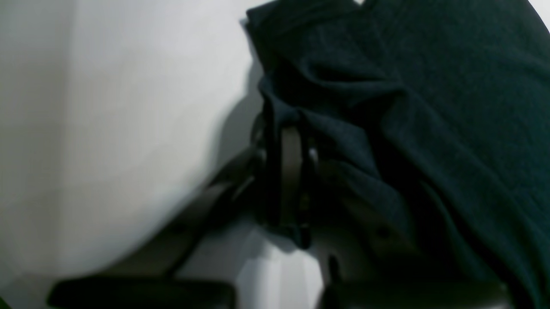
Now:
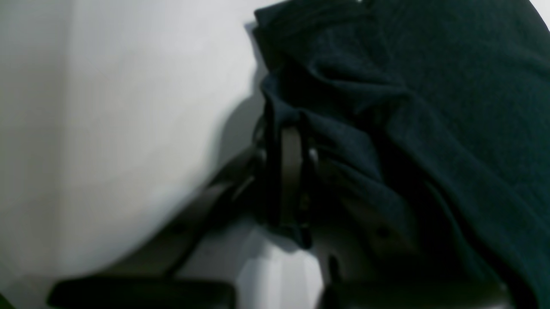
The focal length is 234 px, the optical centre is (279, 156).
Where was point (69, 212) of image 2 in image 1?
[64, 219]
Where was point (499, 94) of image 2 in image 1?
[497, 99]
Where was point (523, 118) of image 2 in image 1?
[521, 123]
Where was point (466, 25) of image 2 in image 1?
[464, 30]
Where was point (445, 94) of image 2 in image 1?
[443, 99]
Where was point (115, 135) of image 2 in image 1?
[111, 141]
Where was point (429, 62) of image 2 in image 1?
[427, 67]
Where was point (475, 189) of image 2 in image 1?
[473, 194]
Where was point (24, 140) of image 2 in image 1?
[19, 146]
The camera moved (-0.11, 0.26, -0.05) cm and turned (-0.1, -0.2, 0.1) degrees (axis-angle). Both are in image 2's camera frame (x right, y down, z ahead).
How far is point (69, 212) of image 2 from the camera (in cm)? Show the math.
Same point in image 1: (64, 219)
Lens distortion: small
With the camera's turn undone = (64, 219) rotated by (0.1, 0.2, -0.1) degrees = (66, 219)
Disparity in y = 219 - 212 = 7 px, too small to triangulate
Depth by eye ~ 9.9 cm
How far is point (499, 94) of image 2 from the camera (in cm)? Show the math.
Same point in image 1: (497, 99)
Lens distortion: small
With the camera's turn undone = (497, 99) rotated by (0.1, 0.2, -0.1) degrees = (499, 98)
Disparity in y = 98 - 94 = 4 px, too small to triangulate
Depth by eye ~ 15.3 cm
